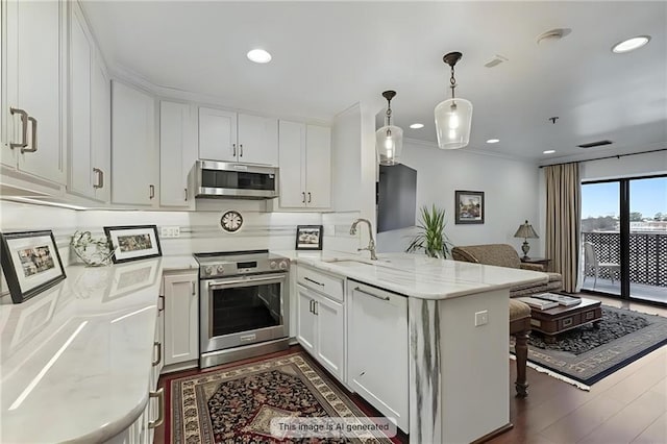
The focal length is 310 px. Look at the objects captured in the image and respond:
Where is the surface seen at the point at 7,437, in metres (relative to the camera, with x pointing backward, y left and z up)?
(-0.51, 0.54, -0.35)

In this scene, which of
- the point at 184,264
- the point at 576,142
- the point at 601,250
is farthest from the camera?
the point at 601,250

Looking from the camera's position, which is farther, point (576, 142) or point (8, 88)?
point (576, 142)

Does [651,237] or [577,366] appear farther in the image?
[651,237]

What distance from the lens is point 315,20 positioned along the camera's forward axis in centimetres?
174

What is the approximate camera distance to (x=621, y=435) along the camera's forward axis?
1.86m

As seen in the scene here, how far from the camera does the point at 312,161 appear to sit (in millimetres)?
3389

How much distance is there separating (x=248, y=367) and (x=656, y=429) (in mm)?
2790

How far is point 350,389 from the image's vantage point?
215 cm

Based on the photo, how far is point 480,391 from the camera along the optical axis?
1713mm

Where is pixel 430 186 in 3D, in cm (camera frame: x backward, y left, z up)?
(-479, -151, 56)

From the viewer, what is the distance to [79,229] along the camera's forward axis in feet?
8.26

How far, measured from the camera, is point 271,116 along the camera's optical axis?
3191 mm

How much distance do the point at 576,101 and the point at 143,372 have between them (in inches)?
155

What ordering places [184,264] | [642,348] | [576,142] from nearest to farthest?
[184,264] → [642,348] → [576,142]

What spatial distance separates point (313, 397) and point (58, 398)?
1824mm

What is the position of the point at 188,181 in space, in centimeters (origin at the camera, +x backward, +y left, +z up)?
(-285, 134, 37)

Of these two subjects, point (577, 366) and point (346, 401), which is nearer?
point (346, 401)

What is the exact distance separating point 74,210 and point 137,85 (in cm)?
111

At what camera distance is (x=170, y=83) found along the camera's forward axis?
2.59 m

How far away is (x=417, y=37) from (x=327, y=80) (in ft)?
2.71

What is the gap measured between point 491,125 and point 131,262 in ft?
13.4

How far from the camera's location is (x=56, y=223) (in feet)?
6.79
